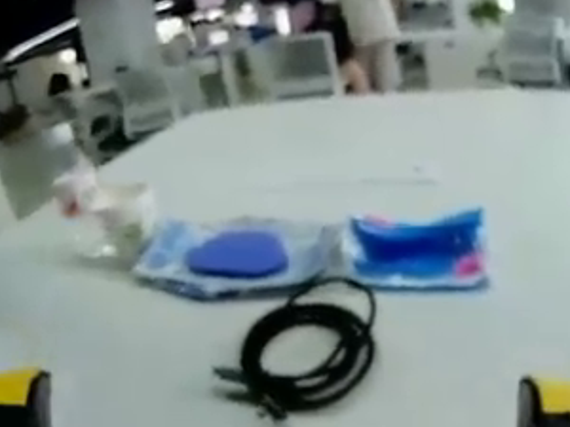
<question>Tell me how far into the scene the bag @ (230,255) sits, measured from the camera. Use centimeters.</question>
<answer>41.8</answer>
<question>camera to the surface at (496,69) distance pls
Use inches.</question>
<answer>107.0</answer>
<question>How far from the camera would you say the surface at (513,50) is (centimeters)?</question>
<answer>259.0</answer>
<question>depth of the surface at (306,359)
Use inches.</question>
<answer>11.4</answer>
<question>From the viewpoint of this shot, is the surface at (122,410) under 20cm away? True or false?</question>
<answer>false</answer>
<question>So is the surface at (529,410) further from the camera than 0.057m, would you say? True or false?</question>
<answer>true</answer>
